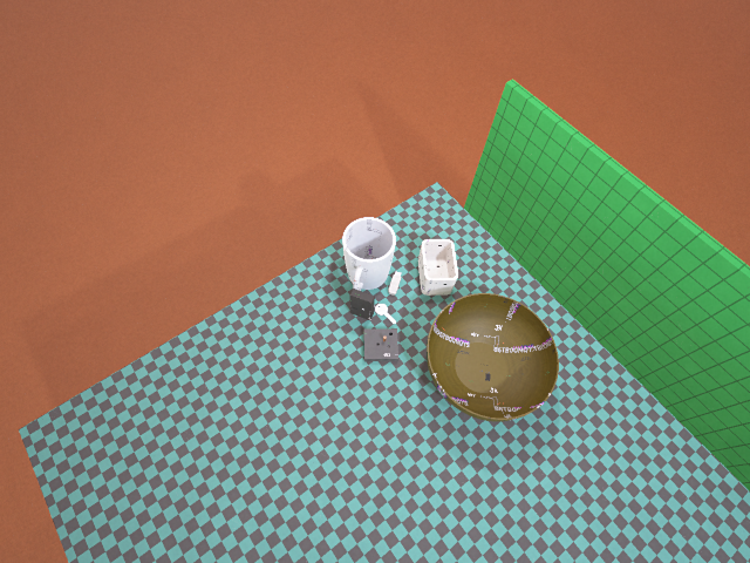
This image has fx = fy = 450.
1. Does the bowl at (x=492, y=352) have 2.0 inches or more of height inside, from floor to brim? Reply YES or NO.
YES
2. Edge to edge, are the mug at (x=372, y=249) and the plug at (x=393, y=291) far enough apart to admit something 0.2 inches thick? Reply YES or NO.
YES
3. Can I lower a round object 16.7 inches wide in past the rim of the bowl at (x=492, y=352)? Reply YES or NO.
NO
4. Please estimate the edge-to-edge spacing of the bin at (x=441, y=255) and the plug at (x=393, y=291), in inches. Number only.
1.6
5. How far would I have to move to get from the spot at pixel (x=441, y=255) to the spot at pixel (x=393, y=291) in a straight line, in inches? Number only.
5.5
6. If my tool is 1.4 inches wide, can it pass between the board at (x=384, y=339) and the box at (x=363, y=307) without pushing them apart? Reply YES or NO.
NO
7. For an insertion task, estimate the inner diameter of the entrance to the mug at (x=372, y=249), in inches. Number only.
3.5
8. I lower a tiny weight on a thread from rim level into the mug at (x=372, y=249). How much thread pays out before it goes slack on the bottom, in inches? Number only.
4.8
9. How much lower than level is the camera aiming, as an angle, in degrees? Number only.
62
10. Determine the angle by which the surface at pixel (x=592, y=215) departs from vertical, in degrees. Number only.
0
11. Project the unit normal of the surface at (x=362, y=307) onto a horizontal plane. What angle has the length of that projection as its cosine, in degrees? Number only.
0
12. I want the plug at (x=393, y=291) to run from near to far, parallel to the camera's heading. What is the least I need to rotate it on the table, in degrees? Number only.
14
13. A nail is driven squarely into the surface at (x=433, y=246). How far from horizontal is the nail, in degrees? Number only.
2
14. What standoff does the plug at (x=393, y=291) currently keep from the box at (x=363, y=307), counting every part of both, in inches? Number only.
2.2
